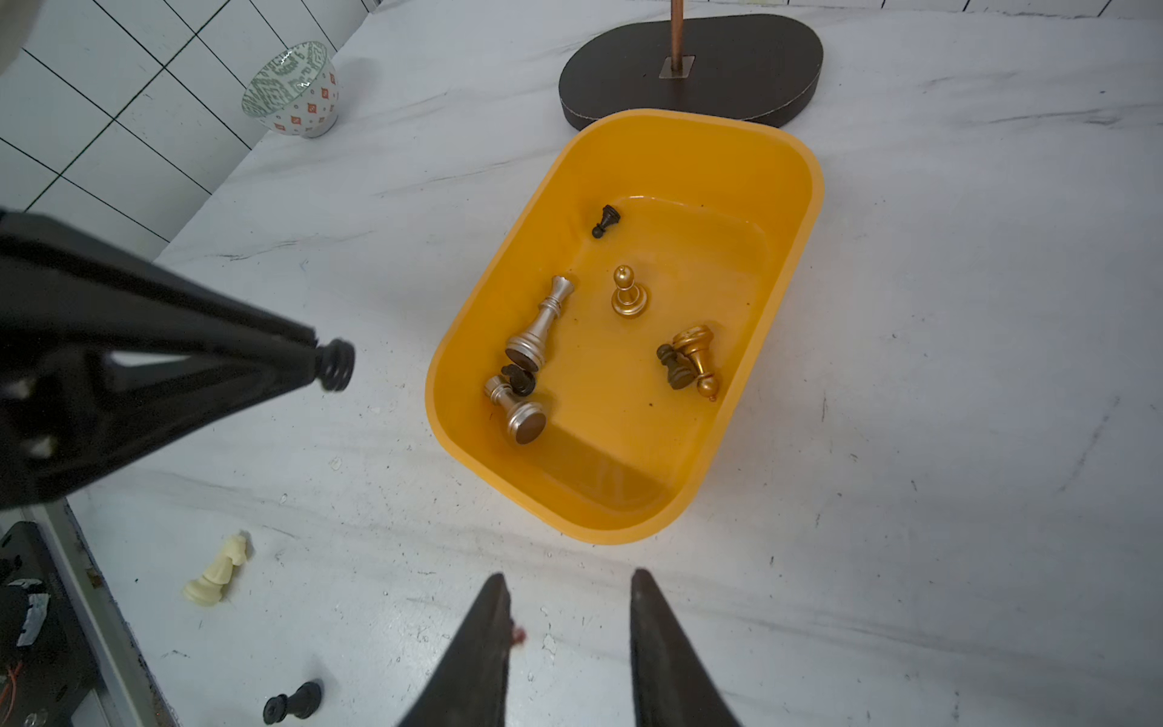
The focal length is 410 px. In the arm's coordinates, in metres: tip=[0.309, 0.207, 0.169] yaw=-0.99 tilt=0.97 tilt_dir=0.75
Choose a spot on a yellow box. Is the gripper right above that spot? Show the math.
Yellow box: at (712, 185)
Where the gripper would land: (633, 595)
Offset right in the image ≈ 0.075 m
Offset up in the image ≈ 0.235 m
Image right, in the arm's axes = (cos(yaw), sin(yaw)) = (cos(-0.99), sin(-0.99)) = (0.549, -0.836)
Image up, in the arm's axes = (-sin(yaw), cos(yaw)) = (0.836, 0.549)
Move = offset right × image right + offset up × image up = 0.075 × (0.549, -0.836) + 0.235 × (0.836, 0.549) = (0.238, 0.066) m
New position = tip + move = (0.309, 0.207) + (0.238, 0.066) = (0.547, 0.273) m
Length of the move = √(0.238² + 0.066²) = 0.247 m
Lined up (within 0.02 m)? 0.247 ≥ 0.02, so no
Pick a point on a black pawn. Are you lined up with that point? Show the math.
Black pawn: at (300, 705)
Where the gripper would land: (633, 595)
Offset right in the image ≈ -0.199 m
Offset up in the image ≈ -0.056 m
Image right, in the arm's axes = (cos(yaw), sin(yaw)) = (cos(-0.99), sin(-0.99)) = (0.549, -0.836)
Image up, in the arm's axes = (-sin(yaw), cos(yaw)) = (0.836, 0.549)
Move = offset right × image right + offset up × image up = -0.199 × (0.549, -0.836) + (-0.056) × (0.836, 0.549) = (-0.156, 0.136) m
New position = tip + move = (0.309, 0.207) + (-0.156, 0.136) = (0.153, 0.343) m
Length of the move = √((-0.156)² + 0.136²) = 0.207 m
Lined up (within 0.02 m)? 0.207 ≥ 0.02, so no
